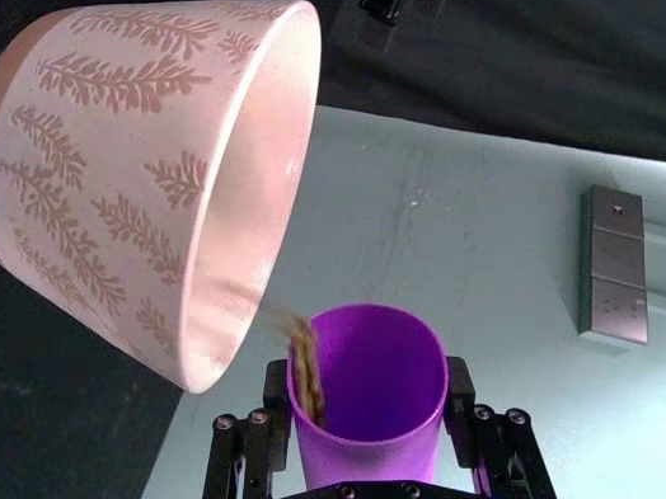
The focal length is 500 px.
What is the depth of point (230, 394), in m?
0.702
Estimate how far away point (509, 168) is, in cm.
91.0
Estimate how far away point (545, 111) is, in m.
0.862
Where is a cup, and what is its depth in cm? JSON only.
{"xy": [370, 377], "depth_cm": 17.3}
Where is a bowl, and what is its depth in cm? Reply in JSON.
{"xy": [117, 182], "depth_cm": 11.8}
